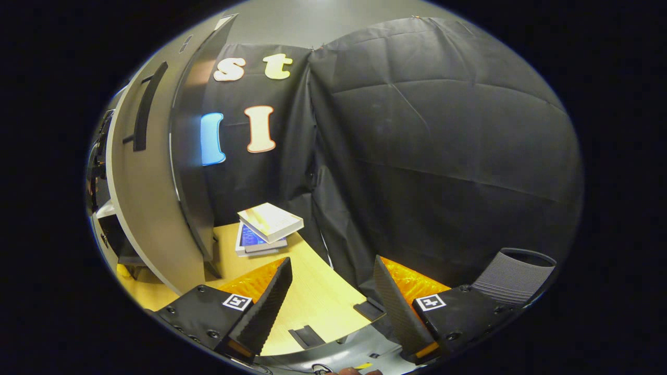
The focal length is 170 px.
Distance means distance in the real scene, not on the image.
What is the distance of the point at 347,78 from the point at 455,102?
480 mm

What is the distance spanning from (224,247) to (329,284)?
437mm

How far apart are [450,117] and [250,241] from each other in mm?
777

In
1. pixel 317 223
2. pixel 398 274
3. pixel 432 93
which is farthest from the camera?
pixel 317 223

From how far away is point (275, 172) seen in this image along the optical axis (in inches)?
34.28

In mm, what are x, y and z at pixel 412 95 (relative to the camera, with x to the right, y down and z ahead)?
(254, -350, 403)

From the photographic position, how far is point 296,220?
0.584 m

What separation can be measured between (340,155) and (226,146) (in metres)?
0.557

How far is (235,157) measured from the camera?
2.249 ft

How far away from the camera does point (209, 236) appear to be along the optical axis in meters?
0.376

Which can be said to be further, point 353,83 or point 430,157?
point 353,83

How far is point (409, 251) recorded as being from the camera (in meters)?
0.568

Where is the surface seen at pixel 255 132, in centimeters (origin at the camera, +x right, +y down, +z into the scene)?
(-39.9, -34.0, 72.4)

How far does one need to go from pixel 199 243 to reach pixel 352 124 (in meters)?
0.707

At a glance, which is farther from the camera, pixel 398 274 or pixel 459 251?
pixel 459 251

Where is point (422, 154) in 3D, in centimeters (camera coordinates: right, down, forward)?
(27.1, -12.6, 44.7)

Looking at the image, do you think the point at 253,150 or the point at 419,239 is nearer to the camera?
the point at 419,239

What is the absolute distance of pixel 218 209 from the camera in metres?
0.667

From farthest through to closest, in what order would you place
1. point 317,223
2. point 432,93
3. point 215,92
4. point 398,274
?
point 317,223 → point 215,92 → point 432,93 → point 398,274

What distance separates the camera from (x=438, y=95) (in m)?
0.342

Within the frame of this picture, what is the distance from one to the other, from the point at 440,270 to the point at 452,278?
76mm

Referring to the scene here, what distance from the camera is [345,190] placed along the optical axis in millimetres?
838

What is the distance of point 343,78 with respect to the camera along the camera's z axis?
0.595m
